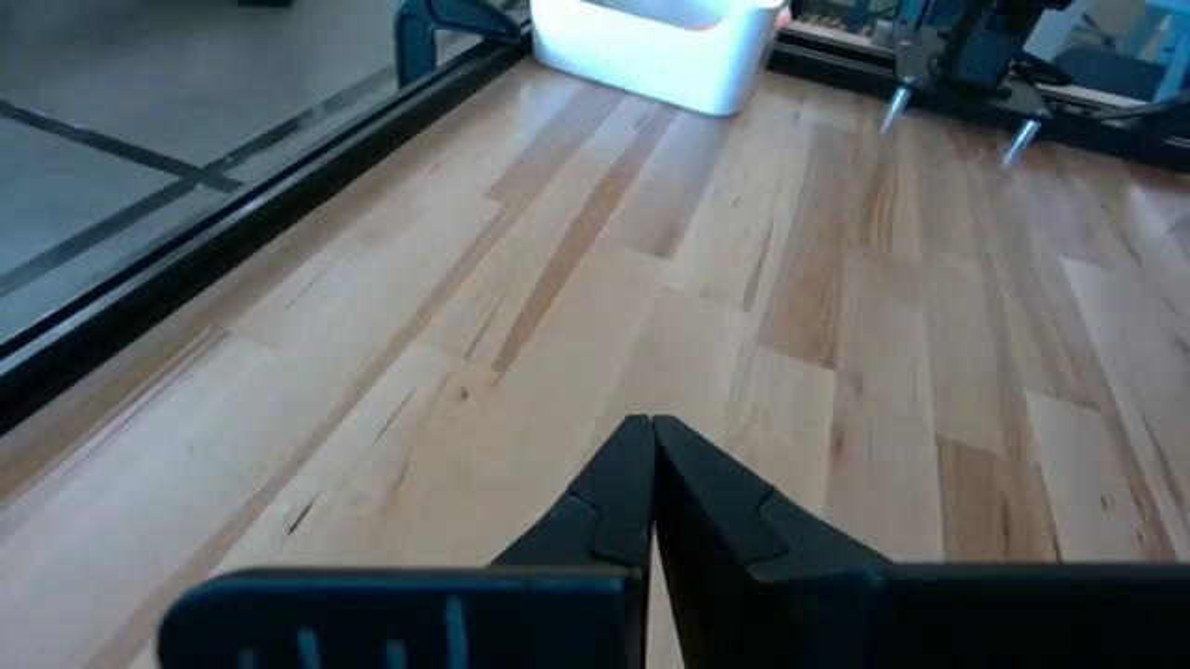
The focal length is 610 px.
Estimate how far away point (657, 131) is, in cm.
43.8
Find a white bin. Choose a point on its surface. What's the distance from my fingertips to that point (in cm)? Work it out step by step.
Where the fingertips would meet: pixel (654, 445), depth ~ 11.0 cm
White bin: pixel (672, 49), depth ~ 42.9 cm
Ahead = object depth - fingertip depth = 42.9 - 11.0 = 31.9 cm
Right of the fingertips ~ 4.2 cm
Down from the fingertips ~ -22.7 cm
Straight-line distance = sqrt(ahead**2 + right**2 + down**2) = sqrt(31.9**2 + 4.2**2 + (-22.7)**2) = 39.4 cm
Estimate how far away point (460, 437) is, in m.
0.229
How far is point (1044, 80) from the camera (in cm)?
55.0
